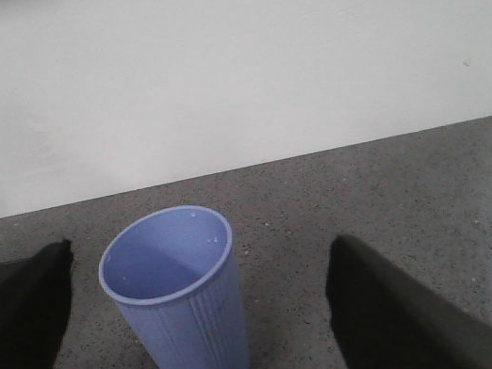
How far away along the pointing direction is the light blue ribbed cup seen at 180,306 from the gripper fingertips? approx. 10.4 centimeters
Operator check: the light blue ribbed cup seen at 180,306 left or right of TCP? left
